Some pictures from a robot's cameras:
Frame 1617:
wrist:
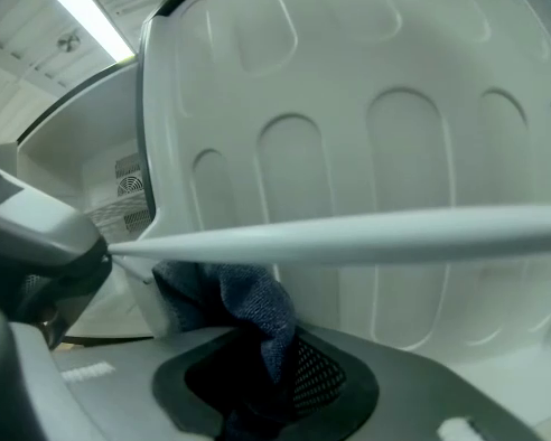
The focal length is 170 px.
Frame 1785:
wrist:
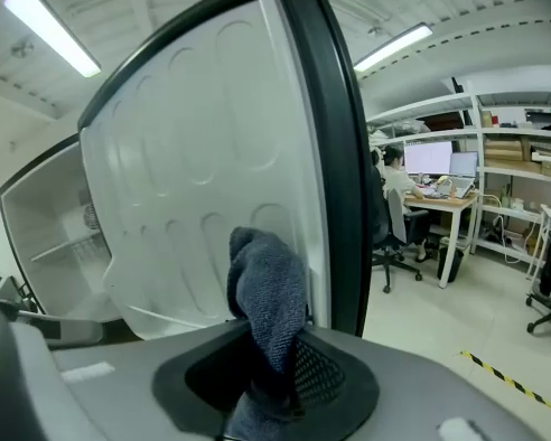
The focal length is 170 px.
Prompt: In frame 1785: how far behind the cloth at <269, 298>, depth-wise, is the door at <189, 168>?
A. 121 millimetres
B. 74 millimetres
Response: B

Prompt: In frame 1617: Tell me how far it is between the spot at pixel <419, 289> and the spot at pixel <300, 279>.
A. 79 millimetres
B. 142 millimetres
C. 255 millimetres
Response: A

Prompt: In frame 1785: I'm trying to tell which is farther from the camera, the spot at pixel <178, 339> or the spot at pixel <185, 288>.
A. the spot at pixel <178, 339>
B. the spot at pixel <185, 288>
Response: B

